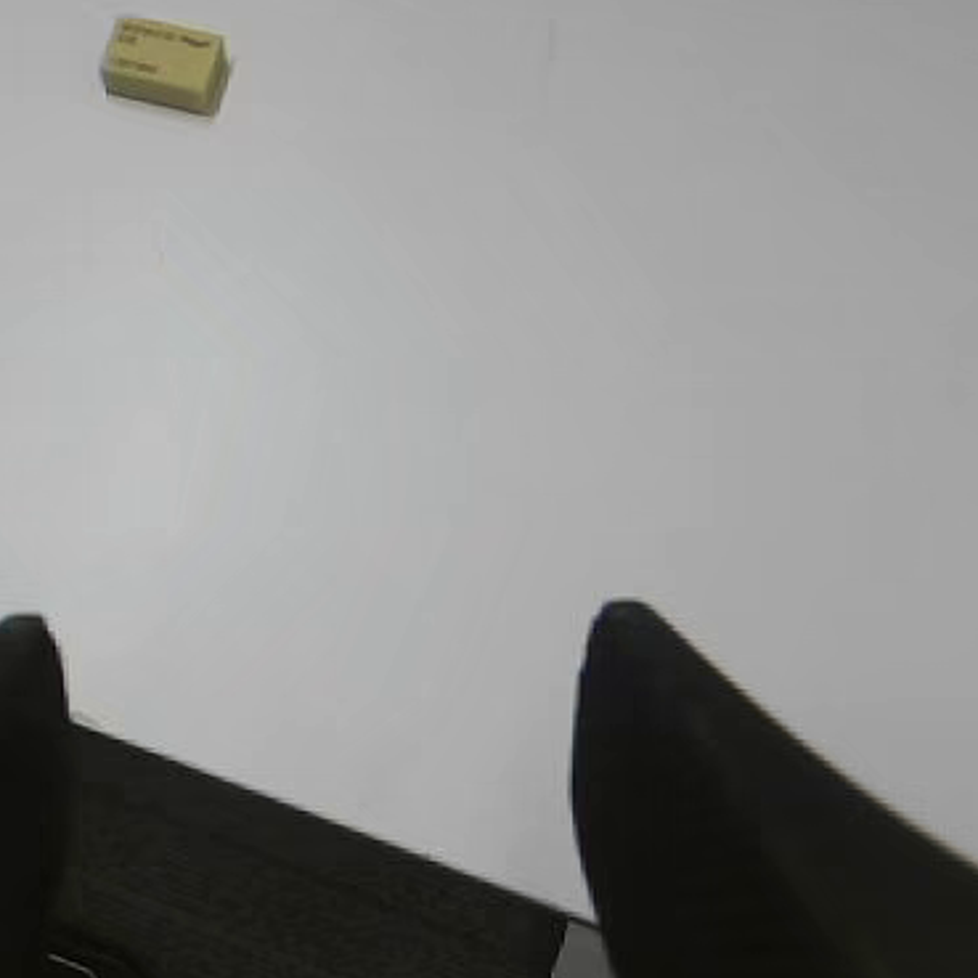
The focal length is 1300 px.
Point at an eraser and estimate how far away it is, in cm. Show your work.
Pixel: (157, 62)
Endpoints: (108, 51), (227, 78)
Size in pixels = √((227 - 108)² + (78 - 51)²) = 122 px
True size ≈ 3.4 cm
Depth = focal length × true size / size in pixels = 1300 × 3.4 / 122 = 36.2 cm
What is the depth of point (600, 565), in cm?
32.7
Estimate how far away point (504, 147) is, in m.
0.373
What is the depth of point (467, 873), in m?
0.298
